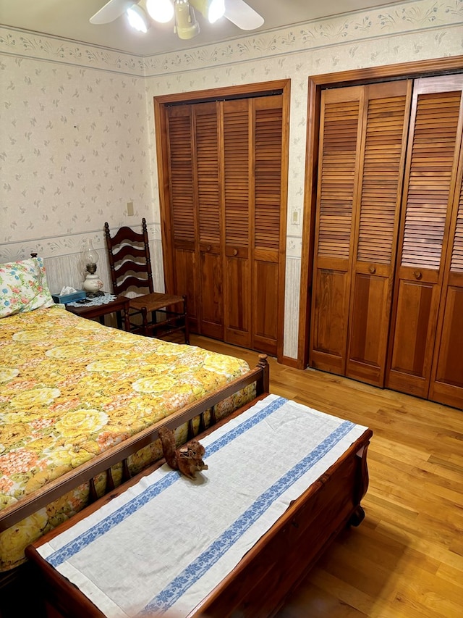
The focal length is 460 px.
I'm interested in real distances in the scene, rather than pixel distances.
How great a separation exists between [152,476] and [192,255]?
282 centimetres

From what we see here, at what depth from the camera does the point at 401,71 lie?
279 cm

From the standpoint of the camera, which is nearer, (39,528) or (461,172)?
(39,528)

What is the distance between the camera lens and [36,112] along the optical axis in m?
3.32

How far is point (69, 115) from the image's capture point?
3.53 meters

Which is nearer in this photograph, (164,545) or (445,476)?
(164,545)

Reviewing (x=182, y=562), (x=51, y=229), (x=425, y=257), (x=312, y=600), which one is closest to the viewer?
(x=182, y=562)

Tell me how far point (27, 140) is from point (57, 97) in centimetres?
42

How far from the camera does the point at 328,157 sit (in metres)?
3.27

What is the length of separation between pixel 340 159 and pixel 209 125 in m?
1.23

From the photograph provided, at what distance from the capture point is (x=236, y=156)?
12.2 ft

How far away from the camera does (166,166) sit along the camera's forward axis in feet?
13.8

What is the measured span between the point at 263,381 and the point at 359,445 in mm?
603

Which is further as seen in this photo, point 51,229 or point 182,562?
point 51,229

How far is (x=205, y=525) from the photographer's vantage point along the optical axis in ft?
4.75

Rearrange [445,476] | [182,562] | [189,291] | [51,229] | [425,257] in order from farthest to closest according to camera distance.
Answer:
[189,291] → [51,229] → [425,257] → [445,476] → [182,562]

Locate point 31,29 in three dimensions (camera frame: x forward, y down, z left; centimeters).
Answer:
(314, -190, 136)

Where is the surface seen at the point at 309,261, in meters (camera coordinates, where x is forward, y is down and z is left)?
(3.48, -0.35, -0.59)

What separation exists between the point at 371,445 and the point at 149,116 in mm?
3298

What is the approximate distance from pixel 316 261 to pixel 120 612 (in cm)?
273

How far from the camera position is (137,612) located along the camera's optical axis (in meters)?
1.17

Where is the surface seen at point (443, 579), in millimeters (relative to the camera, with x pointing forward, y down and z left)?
(1838, 1078, -846)

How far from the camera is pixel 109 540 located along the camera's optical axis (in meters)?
1.39
